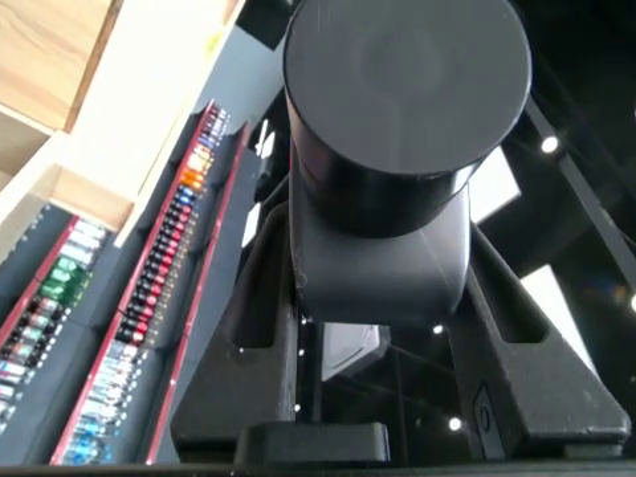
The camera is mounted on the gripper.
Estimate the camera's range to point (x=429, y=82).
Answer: 6.2 centimetres
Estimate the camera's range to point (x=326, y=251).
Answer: 8.5 centimetres
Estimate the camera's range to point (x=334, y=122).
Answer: 6.1 centimetres
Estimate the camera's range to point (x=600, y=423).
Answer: 6.4 centimetres
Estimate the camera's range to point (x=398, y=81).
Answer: 6.2 centimetres
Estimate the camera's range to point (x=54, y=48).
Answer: 70.6 centimetres
